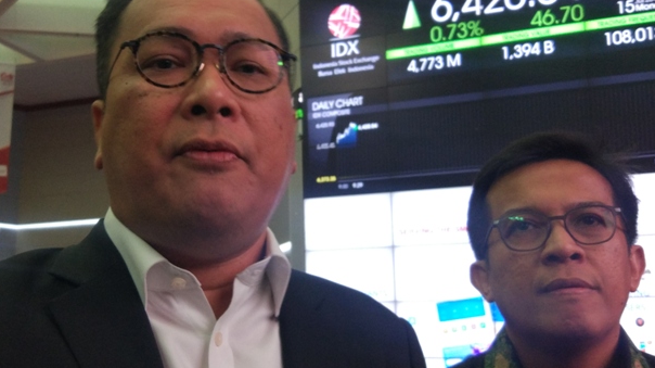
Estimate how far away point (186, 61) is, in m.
0.734
